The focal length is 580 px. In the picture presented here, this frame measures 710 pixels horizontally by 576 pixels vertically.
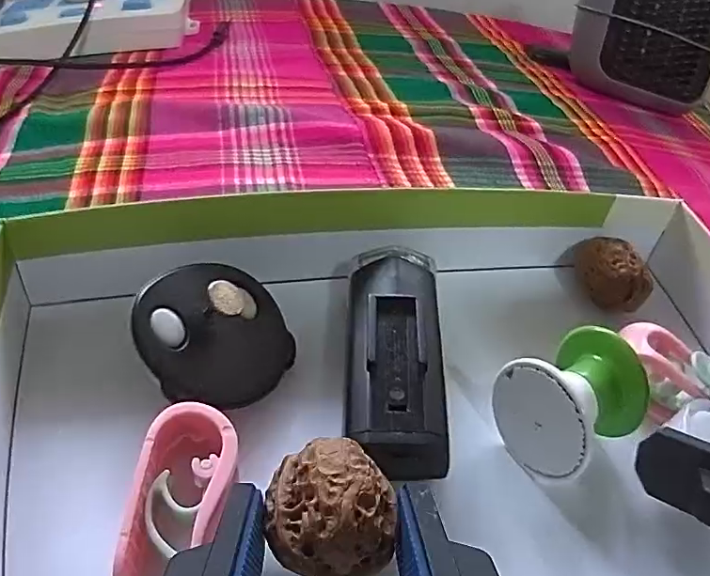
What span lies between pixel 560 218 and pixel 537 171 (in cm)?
7.9

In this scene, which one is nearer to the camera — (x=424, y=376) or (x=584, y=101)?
(x=424, y=376)

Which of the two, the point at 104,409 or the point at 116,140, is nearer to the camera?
the point at 104,409

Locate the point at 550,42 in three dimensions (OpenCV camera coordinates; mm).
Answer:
(166, -212, 444)

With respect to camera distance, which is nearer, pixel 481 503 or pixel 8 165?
pixel 481 503

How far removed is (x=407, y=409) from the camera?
0.436 ft

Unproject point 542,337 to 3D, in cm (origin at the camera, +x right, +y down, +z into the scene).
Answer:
(6.2, 1.5, 18.4)

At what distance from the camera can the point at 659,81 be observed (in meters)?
0.357

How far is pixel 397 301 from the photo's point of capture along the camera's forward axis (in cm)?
15.5

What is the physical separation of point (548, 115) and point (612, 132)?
0.144ft

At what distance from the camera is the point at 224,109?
0.862 feet

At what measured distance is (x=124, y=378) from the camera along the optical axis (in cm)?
15.0

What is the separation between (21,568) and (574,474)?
0.136 meters

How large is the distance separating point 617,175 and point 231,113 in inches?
7.66

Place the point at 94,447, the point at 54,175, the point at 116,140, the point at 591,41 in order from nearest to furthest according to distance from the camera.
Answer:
the point at 94,447 → the point at 54,175 → the point at 116,140 → the point at 591,41

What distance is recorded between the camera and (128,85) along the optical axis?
275mm

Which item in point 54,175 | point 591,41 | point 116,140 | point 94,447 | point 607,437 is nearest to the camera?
point 94,447

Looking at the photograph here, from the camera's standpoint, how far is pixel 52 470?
126mm

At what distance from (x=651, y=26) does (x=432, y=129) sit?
20.1 cm

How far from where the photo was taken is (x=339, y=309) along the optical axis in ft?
0.582

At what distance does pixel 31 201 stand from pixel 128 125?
6.3 cm

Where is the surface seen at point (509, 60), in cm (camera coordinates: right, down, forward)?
(11.1, -16.6, 38.7)

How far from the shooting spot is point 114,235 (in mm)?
155
